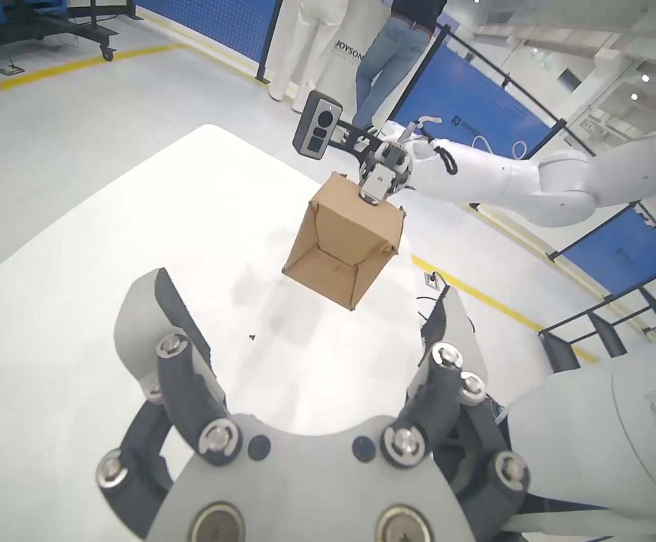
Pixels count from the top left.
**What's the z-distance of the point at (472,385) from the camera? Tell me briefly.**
About 0.08 metres.

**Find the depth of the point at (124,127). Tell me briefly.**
Approximately 1.31 metres.

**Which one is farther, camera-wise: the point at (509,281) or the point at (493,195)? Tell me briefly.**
Looks like the point at (509,281).

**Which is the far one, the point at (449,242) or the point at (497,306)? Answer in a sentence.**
The point at (449,242) is the more distant one.

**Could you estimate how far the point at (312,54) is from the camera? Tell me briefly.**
Estimated at 2.20 metres.

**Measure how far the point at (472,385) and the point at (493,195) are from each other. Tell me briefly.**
Roughly 0.42 metres.

